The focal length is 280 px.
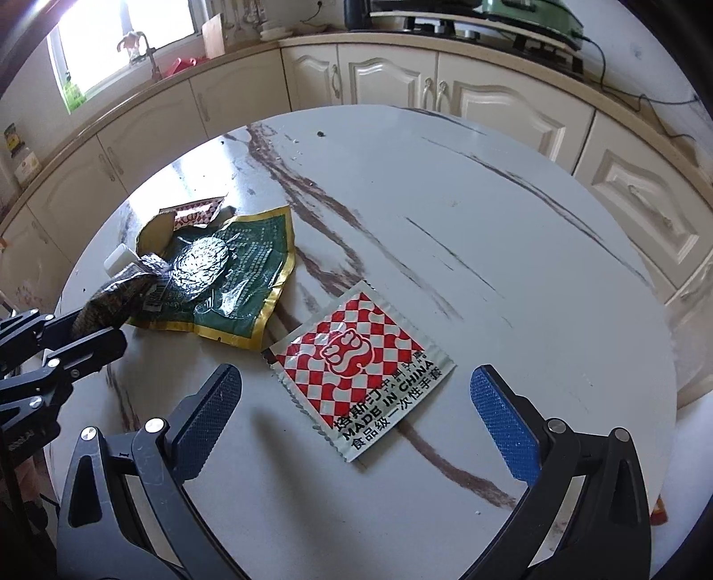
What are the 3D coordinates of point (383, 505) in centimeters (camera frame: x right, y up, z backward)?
(1.3, -9.2, -9.0)

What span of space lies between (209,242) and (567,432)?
218 mm

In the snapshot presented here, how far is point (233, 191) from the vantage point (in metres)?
0.221

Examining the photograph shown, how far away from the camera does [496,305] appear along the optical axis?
0.141 m

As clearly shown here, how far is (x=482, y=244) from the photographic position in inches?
6.56

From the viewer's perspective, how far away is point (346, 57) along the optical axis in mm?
715

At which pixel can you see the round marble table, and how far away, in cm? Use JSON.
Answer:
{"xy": [490, 222], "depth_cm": 17.8}

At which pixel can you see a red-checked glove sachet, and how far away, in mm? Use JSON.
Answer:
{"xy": [361, 370], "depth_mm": 124}

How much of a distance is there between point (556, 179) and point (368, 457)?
11.77 inches

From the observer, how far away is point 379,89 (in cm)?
73.5

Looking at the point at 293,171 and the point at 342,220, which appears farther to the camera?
the point at 293,171

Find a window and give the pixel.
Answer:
[160, 21]

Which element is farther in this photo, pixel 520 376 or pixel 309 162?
pixel 309 162

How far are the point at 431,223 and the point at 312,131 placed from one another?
0.646 feet

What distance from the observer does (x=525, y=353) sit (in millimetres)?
123

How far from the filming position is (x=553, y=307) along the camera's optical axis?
0.136 m

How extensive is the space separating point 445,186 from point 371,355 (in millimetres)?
152

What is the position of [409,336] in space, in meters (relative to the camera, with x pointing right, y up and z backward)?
(0.028, -0.024, -0.134)

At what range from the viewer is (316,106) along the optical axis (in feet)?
3.358

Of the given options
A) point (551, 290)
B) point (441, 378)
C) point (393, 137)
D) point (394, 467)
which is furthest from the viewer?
point (393, 137)
